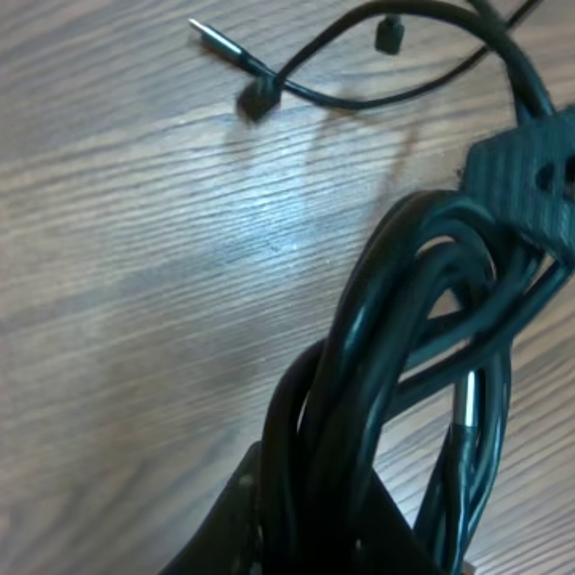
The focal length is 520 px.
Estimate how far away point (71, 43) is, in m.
0.26
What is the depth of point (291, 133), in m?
0.28
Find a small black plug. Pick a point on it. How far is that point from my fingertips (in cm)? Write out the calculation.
Where the fingertips would meet: at (312, 472), depth ~ 9.5 cm
Small black plug: at (261, 96), depth ~ 27.8 cm
Ahead = object depth - fingertip depth = 27.8 - 9.5 = 18.3 cm
Right of the fingertips ~ -2.9 cm
Down from the fingertips ~ -13.7 cm
Straight-line distance = sqrt(ahead**2 + right**2 + down**2) = sqrt(18.3**2 + (-2.9)**2 + (-13.7)**2) = 23.0 cm
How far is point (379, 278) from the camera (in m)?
0.09
